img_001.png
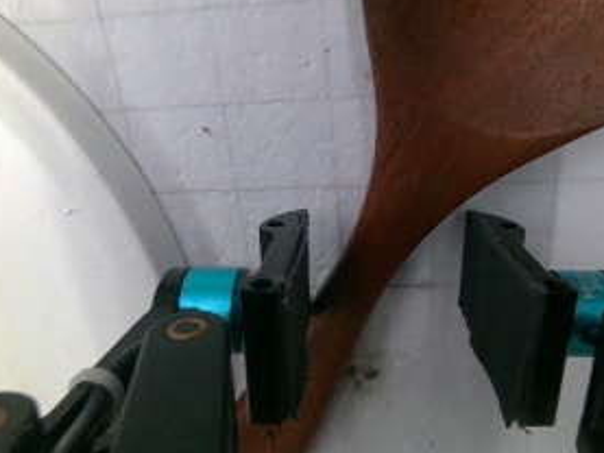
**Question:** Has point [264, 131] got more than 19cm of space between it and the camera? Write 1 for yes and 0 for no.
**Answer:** 0

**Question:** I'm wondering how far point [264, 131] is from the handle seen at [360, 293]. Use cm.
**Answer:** 4.2

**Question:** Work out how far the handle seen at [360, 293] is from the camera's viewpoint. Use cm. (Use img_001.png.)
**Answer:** 10.6

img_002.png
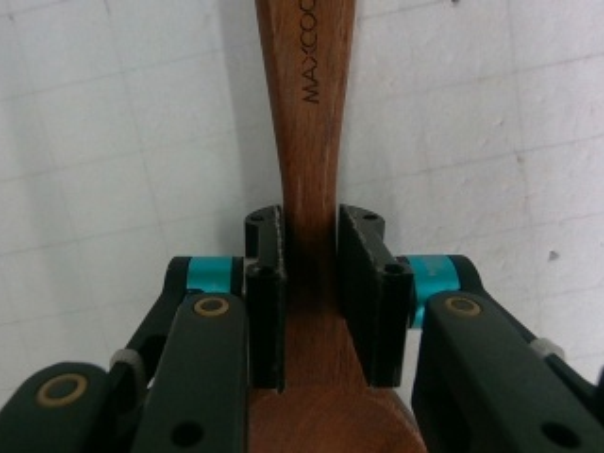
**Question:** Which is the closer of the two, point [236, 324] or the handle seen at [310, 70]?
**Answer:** point [236, 324]

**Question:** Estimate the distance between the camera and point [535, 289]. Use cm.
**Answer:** 11.4

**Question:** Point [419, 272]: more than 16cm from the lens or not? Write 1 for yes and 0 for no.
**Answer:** 0

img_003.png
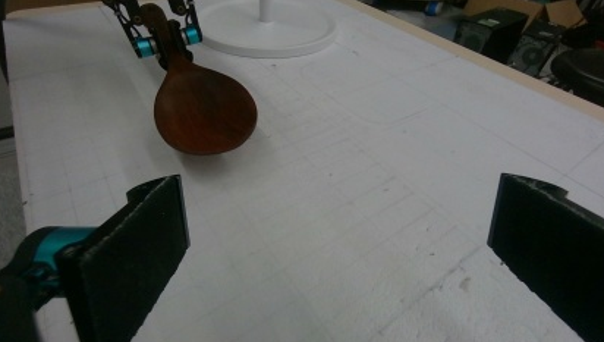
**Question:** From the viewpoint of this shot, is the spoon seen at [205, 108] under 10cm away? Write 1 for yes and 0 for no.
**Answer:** 0

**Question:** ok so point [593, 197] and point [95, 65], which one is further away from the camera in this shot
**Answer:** point [95, 65]

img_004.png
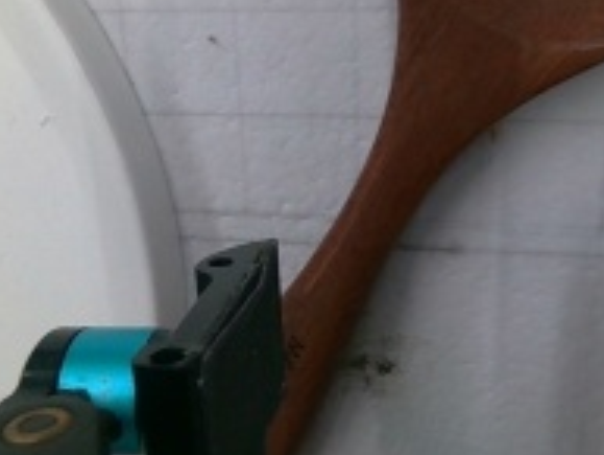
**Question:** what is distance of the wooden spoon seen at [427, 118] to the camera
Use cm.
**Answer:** 11.5

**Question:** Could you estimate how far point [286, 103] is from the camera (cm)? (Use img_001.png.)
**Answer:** 10.2

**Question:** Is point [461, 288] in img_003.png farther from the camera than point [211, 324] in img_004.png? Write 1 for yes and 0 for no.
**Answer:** 1

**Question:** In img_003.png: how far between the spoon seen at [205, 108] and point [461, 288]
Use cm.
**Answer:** 20.9

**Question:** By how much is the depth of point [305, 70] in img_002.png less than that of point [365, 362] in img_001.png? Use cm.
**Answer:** 4.4

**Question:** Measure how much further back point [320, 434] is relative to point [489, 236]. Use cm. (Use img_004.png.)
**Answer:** 2.2

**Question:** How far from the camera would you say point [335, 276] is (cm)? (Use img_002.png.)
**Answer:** 8.8

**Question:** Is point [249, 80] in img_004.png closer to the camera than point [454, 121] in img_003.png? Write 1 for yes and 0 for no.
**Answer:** 1

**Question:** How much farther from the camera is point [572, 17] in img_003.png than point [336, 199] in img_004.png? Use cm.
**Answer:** 168.8

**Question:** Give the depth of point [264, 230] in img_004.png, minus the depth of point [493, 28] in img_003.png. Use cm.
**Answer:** -121.4

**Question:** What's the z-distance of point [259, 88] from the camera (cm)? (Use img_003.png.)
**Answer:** 34.6

